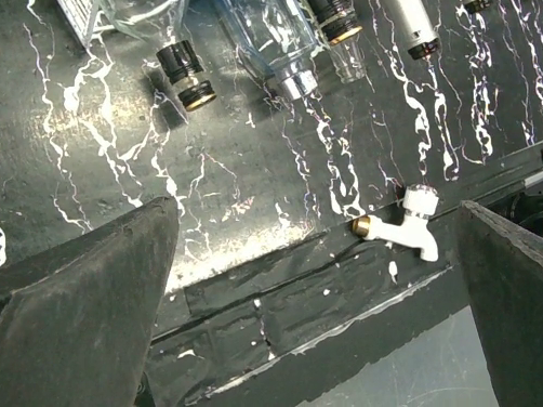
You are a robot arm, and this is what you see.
**Question:** Is 600 mm more than the distance from the fingertips to the black cap near <426, 49>?
(A) No
(B) Yes
**Answer:** B

